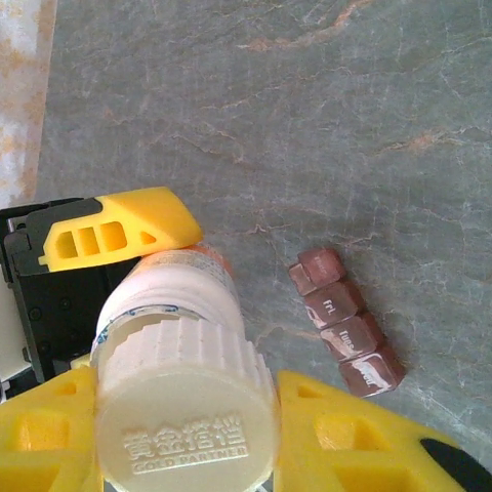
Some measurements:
Prompt: Does moving the white cap at x=187, y=422 to where the brown pill box at x=356, y=337 is mean moving it farther from the camera or closer to the camera?
Response: Farther.

Prompt: Which way, left or right, should the brown pill box at x=356, y=337 be dragged across the image to reach the white cap at x=187, y=422?
Response: Left.

Prompt: Is the brown pill box at x=356, y=337 skinnier than 2.1 inches? Reply YES or NO.
Response: YES.

